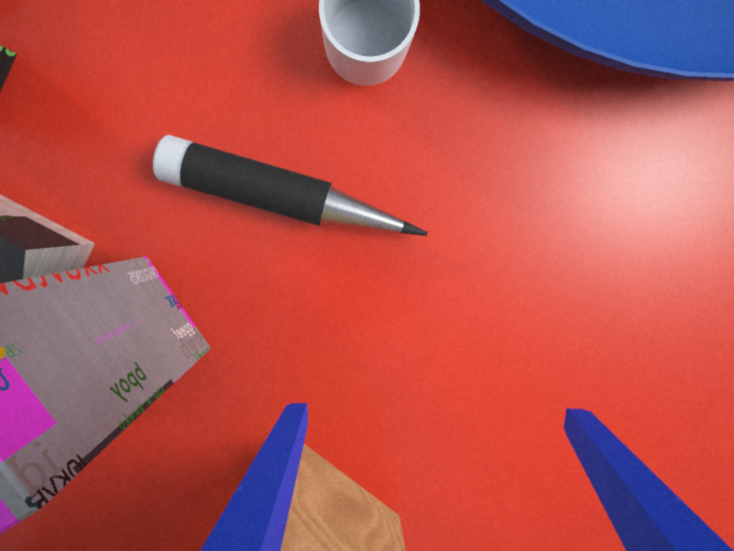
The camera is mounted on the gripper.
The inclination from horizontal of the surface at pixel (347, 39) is 0°.
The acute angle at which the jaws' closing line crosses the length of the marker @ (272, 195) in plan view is 16°.
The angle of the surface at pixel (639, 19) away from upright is 71°.
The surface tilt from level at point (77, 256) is 90°.
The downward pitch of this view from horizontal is 83°.
